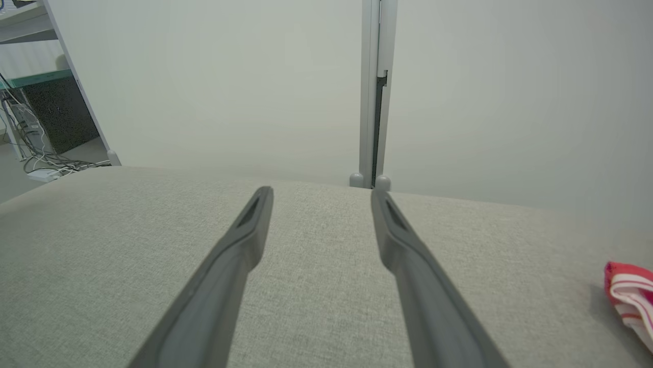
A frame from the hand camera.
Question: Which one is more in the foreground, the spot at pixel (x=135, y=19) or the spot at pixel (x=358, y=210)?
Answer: spot at pixel (x=358, y=210)

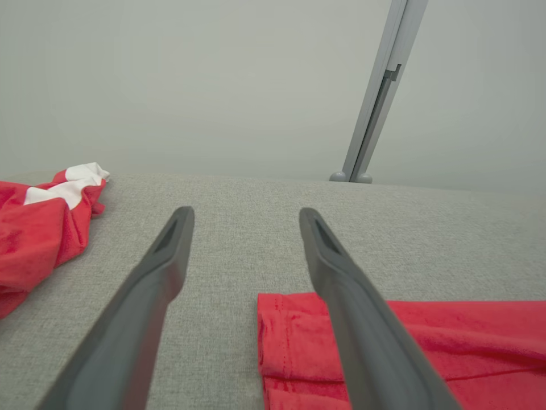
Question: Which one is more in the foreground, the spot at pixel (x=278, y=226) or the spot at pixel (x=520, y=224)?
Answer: spot at pixel (x=278, y=226)

